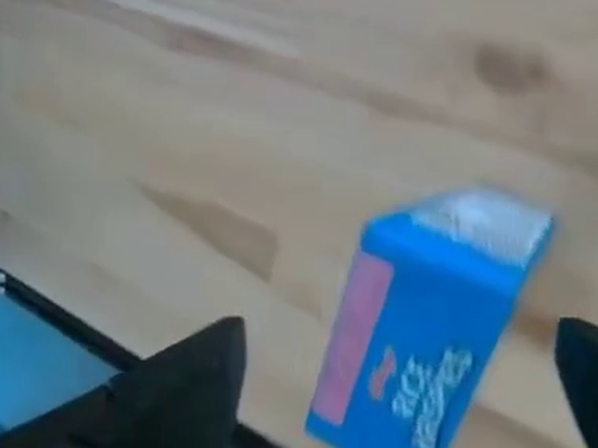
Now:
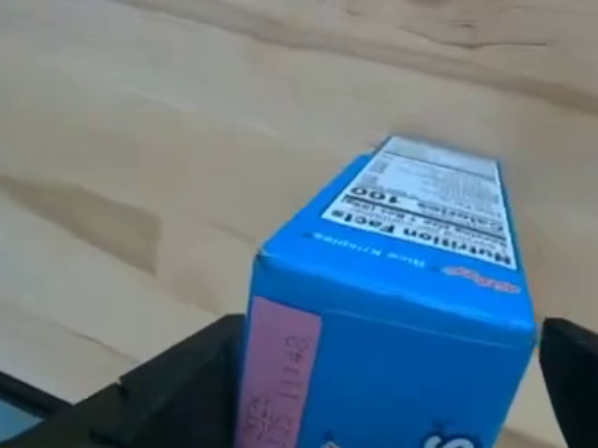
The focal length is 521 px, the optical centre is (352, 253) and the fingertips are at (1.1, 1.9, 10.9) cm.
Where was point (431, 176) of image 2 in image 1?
[490, 214]
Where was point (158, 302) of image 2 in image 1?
[269, 303]
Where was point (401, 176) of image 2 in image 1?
[469, 209]
